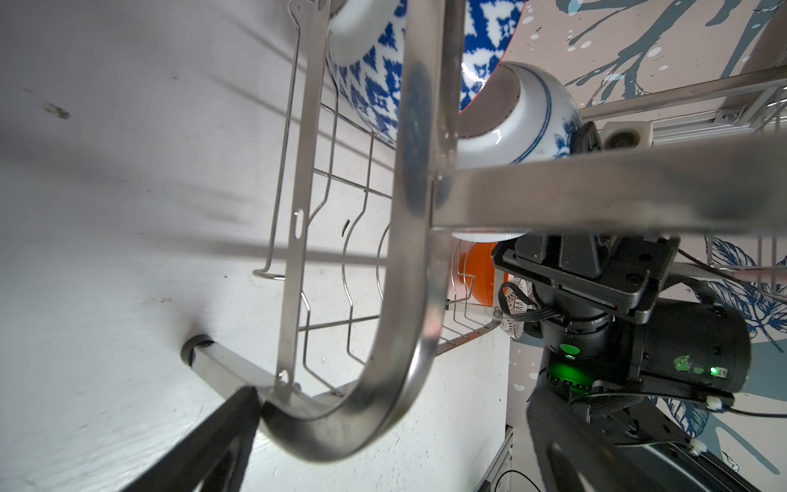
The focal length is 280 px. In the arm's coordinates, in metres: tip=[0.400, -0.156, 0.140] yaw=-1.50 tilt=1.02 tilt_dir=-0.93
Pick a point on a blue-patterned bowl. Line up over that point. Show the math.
Blue-patterned bowl: pixel (367, 24)
Spot straight below the gripper: (222, 332)
Gap right in the image ≈ 0.013 m
Gap up in the image ≈ 0.136 m
Image right, in the arm's axes = (cos(yaw), sin(yaw)) = (cos(-1.50), sin(-1.50)) = (0.071, -0.997)
Image up, in the arm's axes = (-sin(yaw), cos(yaw)) = (0.997, 0.071)
Move = gap right × image right + gap up × image up = 0.013 × (0.071, -0.997) + 0.136 × (0.997, 0.071) = (0.137, -0.003) m
Goal = tip + move = (0.400, -0.156) + (0.137, -0.003) = (0.537, -0.159) m
Length of the move = √(0.137² + (-0.003)²) = 0.137 m
Lined up before moving (within 0.02 m)? 0.137 ≥ 0.02, so no
